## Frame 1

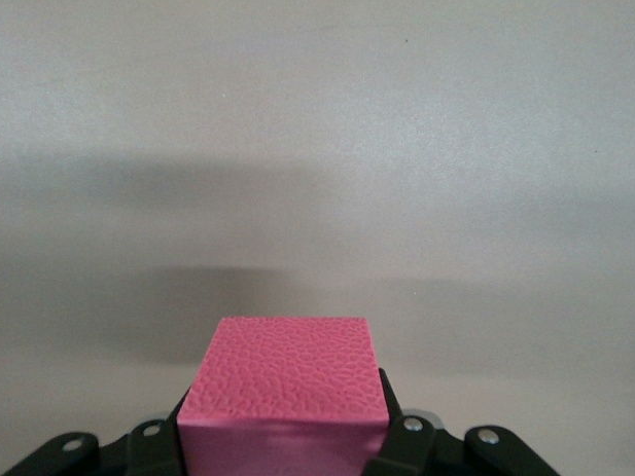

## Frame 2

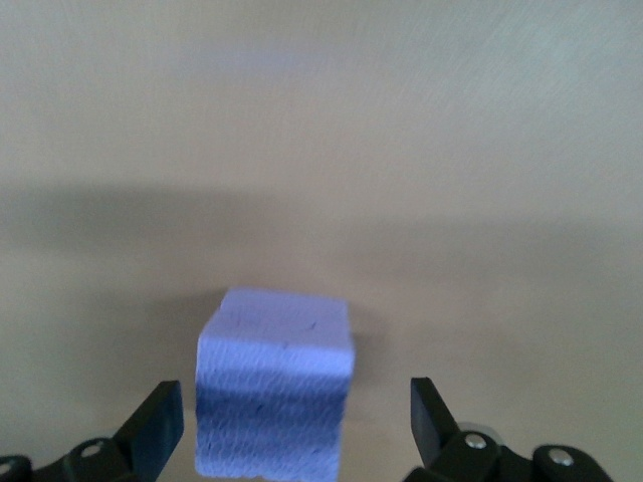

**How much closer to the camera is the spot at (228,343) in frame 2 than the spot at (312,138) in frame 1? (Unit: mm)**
124 mm

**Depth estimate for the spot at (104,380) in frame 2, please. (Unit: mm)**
209 mm

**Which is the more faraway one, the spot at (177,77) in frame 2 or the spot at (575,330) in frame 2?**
the spot at (575,330) in frame 2

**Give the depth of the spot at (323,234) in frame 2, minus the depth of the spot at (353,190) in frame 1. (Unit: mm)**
-77 mm

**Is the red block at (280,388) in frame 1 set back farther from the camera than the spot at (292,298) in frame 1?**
nope

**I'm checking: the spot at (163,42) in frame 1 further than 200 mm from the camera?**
yep

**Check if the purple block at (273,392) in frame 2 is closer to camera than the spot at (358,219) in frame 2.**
yep

